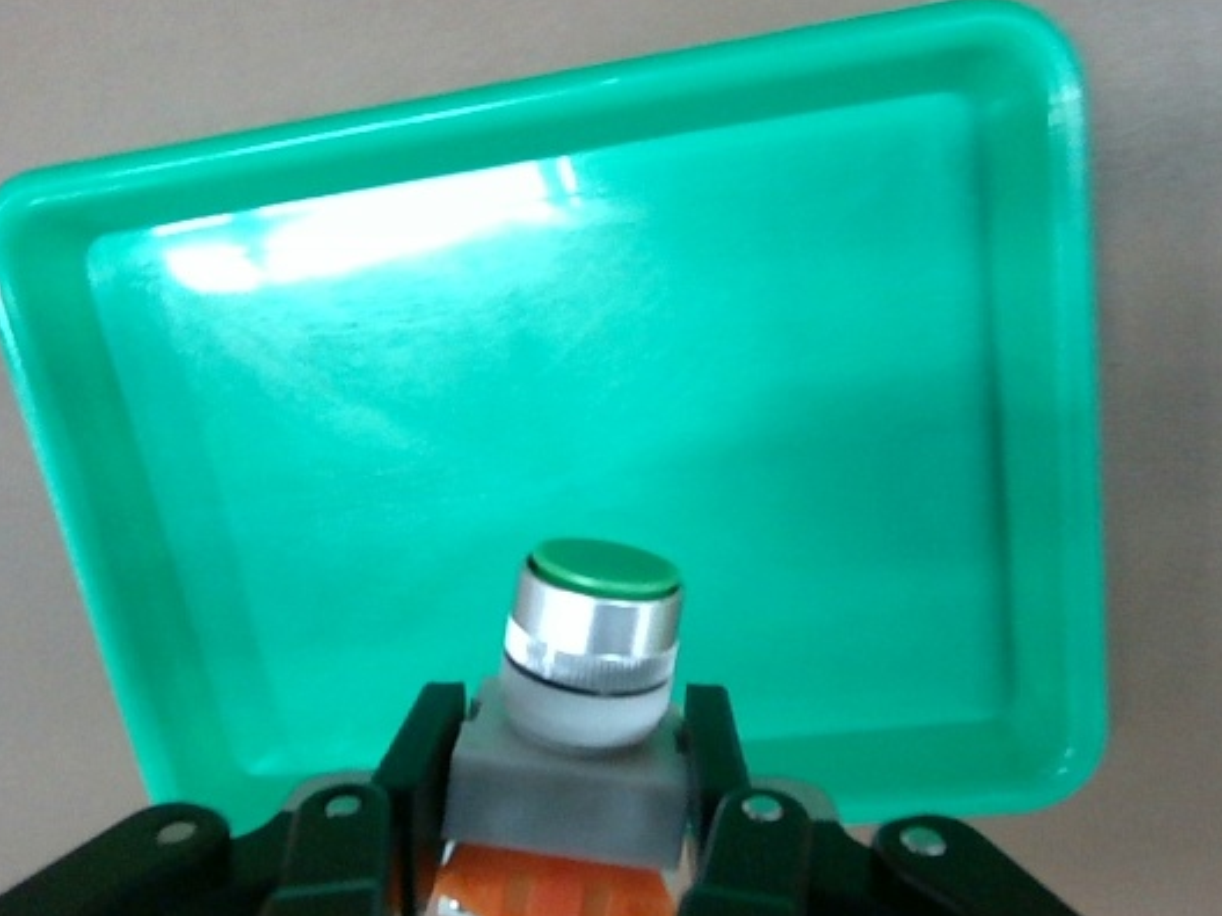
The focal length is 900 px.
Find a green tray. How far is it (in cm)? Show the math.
Pixel: (738, 309)
Edges: (80, 570), (1095, 386)
Span in the image = √((1095 - 80)² + (570 - 386)²) = 1032 px
True span ≈ 33.4 cm
Depth = focal length × true span / span in the image = 900 × 33.4 / 1032 = 29.1 cm
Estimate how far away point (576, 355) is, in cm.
29.8
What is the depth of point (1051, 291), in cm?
25.8
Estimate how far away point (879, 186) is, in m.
0.28
